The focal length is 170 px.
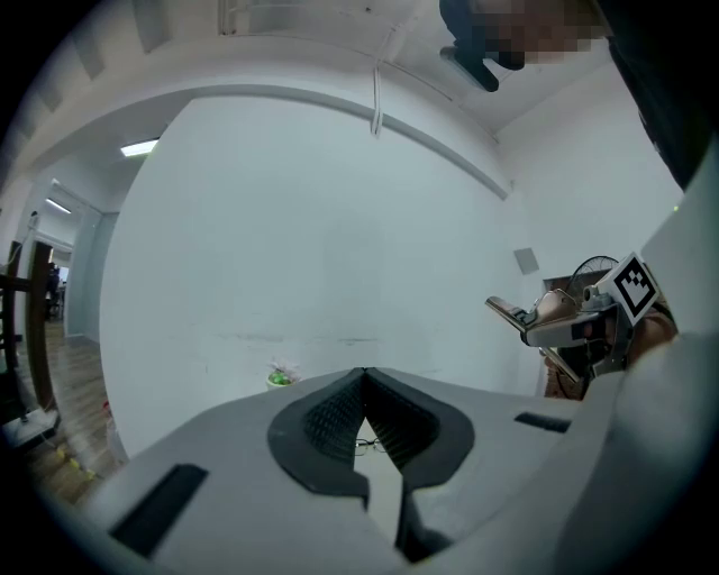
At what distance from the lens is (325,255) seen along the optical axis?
1.783 ft

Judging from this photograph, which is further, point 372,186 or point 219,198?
point 372,186

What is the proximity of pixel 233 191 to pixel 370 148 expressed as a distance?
2.017 feet

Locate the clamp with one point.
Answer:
(526, 317)

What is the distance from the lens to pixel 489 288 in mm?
841

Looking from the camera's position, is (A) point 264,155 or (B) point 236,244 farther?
(A) point 264,155

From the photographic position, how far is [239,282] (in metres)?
0.446

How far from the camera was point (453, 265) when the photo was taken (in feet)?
2.437

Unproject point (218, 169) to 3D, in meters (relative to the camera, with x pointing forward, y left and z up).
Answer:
(0.435, 0.515, 0.430)

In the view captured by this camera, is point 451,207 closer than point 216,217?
No

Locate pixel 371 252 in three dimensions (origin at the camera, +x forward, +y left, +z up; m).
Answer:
(0.601, -0.042, 0.124)

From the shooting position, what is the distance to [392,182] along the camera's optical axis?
0.678 m

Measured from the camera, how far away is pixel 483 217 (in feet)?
3.009

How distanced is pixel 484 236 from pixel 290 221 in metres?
1.072

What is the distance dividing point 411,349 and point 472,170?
1257 millimetres

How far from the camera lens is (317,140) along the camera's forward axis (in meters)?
0.578

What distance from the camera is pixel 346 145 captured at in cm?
62.3

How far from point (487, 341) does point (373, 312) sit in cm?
72.8
